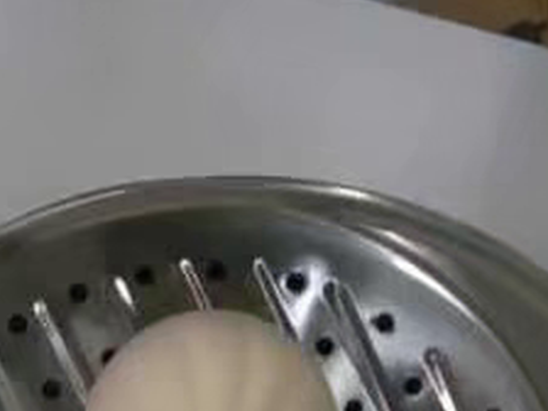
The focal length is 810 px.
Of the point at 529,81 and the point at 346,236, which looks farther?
the point at 529,81

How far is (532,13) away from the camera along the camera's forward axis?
1214mm

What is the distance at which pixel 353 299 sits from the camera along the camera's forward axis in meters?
0.278

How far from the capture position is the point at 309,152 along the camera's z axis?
432mm

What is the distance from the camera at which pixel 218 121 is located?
42.4 cm

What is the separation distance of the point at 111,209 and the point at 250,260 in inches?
3.01

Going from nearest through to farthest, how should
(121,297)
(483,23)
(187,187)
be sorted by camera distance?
(187,187) < (121,297) < (483,23)

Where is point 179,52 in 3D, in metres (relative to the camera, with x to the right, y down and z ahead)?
(-0.049, -0.077, 0.419)

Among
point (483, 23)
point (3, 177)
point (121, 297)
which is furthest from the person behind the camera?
point (483, 23)

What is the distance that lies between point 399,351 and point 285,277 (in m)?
0.047

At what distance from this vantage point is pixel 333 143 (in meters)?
0.435

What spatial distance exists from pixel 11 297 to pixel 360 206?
0.122 m

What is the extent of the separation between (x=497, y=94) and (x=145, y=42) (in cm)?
18.6

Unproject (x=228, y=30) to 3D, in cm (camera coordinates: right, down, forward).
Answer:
(-2.4, -8.8, 42.4)

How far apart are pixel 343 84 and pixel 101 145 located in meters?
0.130

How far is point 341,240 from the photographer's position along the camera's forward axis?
0.892 ft

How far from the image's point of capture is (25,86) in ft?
1.327

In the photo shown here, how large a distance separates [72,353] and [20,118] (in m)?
0.179

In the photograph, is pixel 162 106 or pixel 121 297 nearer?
pixel 121 297

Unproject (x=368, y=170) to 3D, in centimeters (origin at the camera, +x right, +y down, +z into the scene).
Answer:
(4.8, -1.8, 43.8)

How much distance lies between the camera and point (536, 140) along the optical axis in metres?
0.450

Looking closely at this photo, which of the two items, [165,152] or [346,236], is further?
[165,152]

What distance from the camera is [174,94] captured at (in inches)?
16.50
